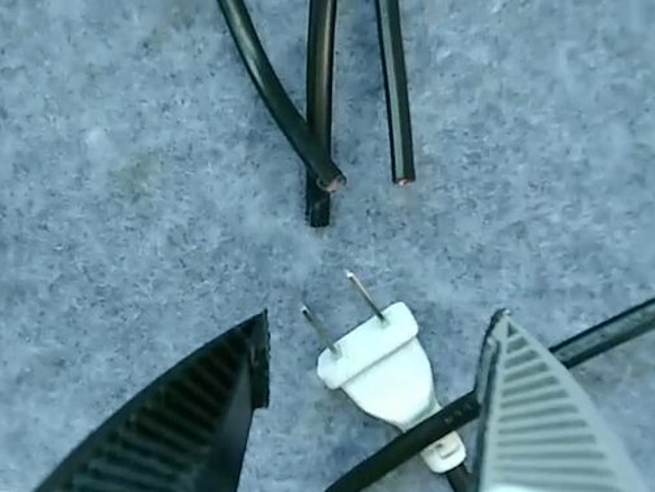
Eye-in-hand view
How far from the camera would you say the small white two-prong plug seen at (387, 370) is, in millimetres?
128 millimetres.
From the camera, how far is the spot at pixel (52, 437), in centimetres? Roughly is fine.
15 centimetres.
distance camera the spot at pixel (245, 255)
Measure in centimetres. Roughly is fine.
14 centimetres.
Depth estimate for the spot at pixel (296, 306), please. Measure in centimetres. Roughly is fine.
14 centimetres.
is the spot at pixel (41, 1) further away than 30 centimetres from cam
No.
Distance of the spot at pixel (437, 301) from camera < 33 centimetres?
Yes.
